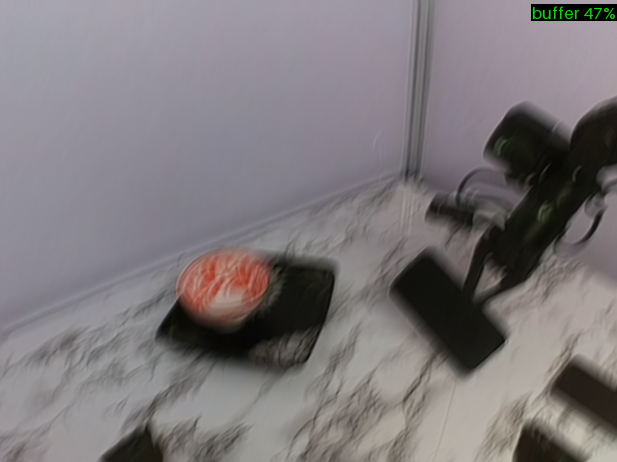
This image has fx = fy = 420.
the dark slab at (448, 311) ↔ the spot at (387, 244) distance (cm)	21.8
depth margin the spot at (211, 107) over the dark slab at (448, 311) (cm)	13.9
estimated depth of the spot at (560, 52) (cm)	57.3
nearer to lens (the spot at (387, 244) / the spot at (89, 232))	spot at (89, 232)
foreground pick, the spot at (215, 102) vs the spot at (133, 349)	spot at (133, 349)
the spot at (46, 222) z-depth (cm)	51.7
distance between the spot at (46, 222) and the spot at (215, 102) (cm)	30.4
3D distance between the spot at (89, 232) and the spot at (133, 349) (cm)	19.4
